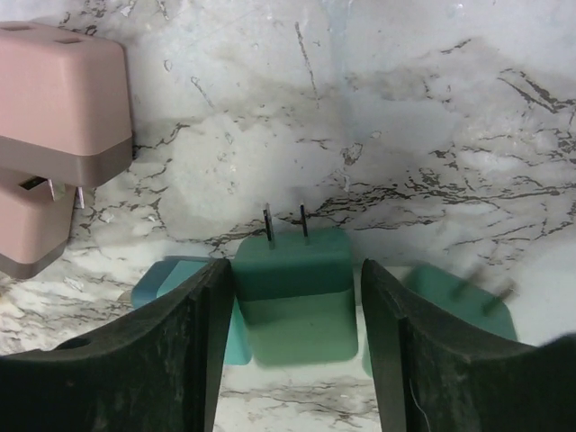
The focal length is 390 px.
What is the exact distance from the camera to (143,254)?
0.184 m

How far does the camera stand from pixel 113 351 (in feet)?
0.220

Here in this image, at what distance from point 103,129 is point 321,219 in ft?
0.269

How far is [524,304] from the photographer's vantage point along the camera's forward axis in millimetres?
147

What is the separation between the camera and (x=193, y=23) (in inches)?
4.94

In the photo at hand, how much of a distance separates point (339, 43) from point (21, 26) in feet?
0.336

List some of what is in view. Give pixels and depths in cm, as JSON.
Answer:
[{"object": "bench", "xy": [484, 108], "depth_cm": 11.6}, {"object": "green plug", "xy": [292, 271], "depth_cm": 13.6}]

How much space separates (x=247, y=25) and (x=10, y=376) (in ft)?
0.361

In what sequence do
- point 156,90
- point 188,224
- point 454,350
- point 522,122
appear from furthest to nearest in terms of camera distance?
point 188,224 > point 156,90 > point 522,122 > point 454,350

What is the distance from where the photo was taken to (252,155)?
14.4cm

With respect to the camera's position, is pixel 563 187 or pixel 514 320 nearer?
pixel 563 187

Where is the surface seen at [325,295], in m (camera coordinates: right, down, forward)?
(0.013, 0.028, 0.137)

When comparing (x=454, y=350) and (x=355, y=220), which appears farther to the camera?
(x=355, y=220)

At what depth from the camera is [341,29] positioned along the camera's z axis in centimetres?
11.5

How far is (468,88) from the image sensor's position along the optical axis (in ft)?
0.375

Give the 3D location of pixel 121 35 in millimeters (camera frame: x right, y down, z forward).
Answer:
(-56, -61, 134)

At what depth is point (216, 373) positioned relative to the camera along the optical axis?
12.4cm

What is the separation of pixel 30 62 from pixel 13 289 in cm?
15.8
